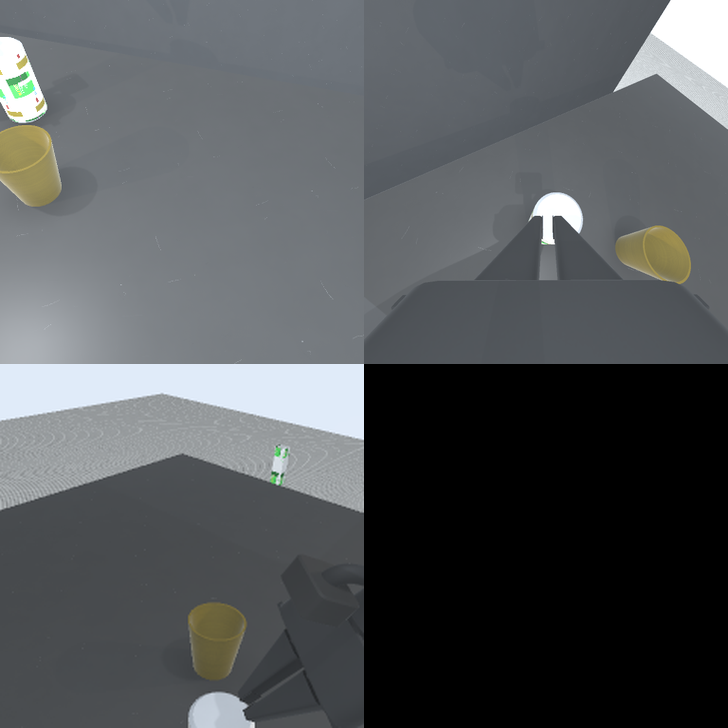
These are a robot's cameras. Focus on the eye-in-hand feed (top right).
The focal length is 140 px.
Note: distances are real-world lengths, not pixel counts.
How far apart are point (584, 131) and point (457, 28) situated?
0.341 metres

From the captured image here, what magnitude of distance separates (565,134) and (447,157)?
394mm

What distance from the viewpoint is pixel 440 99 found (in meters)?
0.323

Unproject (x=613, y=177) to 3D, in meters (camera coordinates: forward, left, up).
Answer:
(0.368, -0.175, 0.011)

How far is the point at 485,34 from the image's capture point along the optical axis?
0.282 meters

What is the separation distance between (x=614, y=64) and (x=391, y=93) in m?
0.781

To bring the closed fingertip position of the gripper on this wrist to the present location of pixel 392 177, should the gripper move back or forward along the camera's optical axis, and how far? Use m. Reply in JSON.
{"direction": "forward", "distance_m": 0.267}

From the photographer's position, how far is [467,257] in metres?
0.245

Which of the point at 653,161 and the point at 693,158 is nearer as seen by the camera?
the point at 653,161

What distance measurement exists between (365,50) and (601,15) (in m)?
0.546

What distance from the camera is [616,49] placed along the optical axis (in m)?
0.555

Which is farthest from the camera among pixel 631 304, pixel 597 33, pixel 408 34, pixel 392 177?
pixel 597 33

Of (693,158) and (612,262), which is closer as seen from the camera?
(612,262)

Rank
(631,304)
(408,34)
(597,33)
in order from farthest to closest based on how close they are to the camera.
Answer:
(597,33), (408,34), (631,304)

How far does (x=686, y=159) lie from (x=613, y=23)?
19.33 inches

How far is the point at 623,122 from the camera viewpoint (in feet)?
1.525

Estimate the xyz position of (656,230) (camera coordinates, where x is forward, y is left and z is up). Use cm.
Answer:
(25.2, -19.6, -8.7)

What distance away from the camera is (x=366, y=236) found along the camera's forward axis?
0.232 meters

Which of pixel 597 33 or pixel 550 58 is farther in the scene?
pixel 597 33

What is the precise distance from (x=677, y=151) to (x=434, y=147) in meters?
0.747

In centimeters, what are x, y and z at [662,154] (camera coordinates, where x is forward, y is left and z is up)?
(43.8, -36.0, 8.8)

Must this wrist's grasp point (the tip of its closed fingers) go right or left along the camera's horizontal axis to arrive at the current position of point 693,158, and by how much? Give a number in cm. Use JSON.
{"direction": "right", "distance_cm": 47.5}

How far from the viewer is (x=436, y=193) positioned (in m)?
0.276

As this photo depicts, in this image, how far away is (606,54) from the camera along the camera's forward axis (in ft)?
1.787

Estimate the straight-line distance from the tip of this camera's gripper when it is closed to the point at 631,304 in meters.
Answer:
0.094

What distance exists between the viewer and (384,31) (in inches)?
8.24

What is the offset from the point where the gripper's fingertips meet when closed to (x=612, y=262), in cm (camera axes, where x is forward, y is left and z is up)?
(14.9, -13.1, -12.3)
